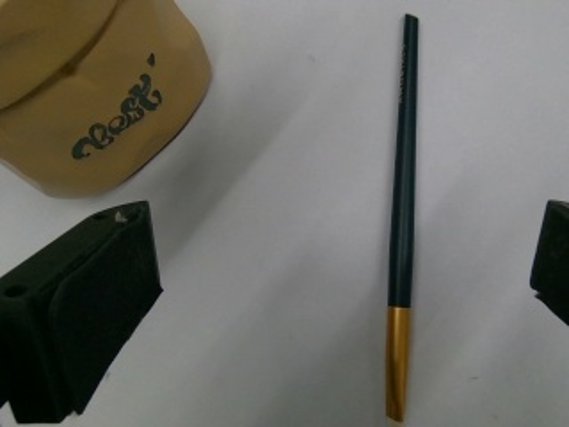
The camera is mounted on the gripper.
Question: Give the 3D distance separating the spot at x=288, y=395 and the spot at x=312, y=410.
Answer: 0.9 cm

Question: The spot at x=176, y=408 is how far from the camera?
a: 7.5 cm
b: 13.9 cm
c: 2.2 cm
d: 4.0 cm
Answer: b

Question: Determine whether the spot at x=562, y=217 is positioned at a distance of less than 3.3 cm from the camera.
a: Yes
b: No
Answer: b

